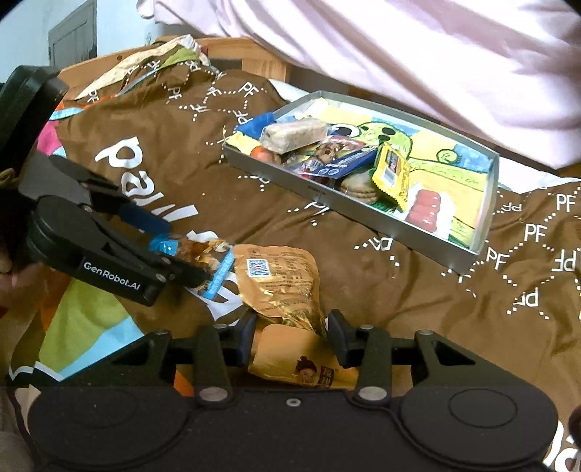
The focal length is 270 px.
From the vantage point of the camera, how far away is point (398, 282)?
0.771 feet

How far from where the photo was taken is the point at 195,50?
443 mm

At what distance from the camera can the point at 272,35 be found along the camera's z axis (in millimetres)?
419

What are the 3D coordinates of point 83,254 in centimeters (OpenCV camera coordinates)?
(-9.7, 0.2, 9.7)

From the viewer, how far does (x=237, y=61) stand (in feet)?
1.670

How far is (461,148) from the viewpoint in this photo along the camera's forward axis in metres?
0.354

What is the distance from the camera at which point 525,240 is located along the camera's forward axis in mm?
248

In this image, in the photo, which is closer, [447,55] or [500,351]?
[500,351]

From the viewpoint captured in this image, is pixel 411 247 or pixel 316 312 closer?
pixel 316 312

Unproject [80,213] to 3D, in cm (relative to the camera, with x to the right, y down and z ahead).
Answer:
(-12.2, -2.1, 11.8)

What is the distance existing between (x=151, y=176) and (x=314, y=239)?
227 mm

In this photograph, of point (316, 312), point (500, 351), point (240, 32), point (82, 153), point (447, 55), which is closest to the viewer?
point (316, 312)

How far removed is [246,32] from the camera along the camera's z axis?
1.496ft

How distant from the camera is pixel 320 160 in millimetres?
332

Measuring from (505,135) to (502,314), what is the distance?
0.328m

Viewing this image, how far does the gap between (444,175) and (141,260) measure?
37.2cm

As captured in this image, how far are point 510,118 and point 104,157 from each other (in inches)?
24.64

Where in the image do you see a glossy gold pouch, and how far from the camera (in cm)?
(279, 280), 15.2 cm
